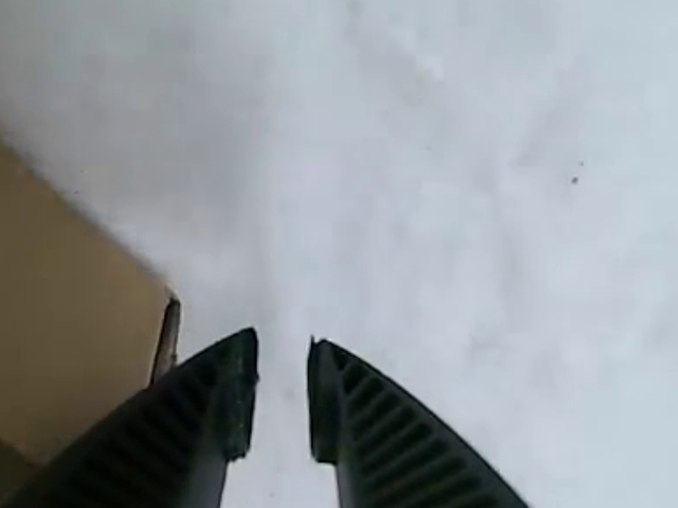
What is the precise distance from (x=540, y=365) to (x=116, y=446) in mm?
92

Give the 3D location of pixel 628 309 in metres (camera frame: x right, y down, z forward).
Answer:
(0.055, 0.011, 0.155)

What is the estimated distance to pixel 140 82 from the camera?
4.97 inches

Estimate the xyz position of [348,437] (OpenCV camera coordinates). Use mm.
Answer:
(1, 26, 112)

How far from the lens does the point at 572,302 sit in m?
0.15

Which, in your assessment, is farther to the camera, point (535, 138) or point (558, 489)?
point (558, 489)

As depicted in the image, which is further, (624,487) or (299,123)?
(624,487)

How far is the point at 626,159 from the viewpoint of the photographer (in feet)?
0.44

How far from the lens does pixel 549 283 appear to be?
0.15m

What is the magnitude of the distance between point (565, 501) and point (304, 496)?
0.203 ft

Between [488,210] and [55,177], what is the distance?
0.08 metres

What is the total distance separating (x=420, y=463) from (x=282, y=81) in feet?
0.20

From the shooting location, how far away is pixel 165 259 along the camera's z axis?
5.80 inches

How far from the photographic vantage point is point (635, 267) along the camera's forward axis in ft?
0.49

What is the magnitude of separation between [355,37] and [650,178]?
2.20 inches

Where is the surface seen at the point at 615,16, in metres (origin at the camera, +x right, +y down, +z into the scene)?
(0.041, -0.035, 0.121)

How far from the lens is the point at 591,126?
131 mm

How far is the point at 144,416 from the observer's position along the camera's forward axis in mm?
111

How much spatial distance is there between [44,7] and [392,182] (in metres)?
0.06

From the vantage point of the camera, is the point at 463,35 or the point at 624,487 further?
the point at 624,487

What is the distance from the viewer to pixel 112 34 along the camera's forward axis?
0.399 feet
